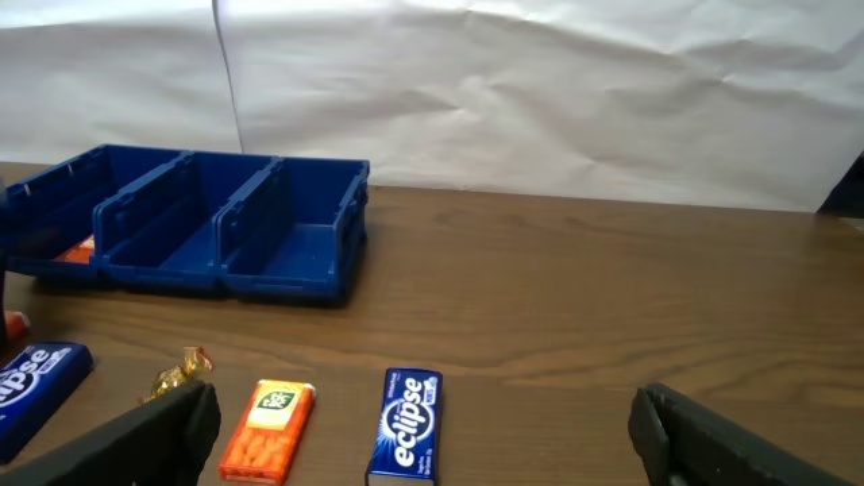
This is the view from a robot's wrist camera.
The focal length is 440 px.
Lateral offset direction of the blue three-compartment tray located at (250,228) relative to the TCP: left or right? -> left
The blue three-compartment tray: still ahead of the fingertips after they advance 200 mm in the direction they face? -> yes
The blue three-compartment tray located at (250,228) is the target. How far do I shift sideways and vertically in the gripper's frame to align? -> left 166 mm, down 99 mm
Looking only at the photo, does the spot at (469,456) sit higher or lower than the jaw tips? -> lower
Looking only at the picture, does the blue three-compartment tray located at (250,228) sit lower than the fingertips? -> no
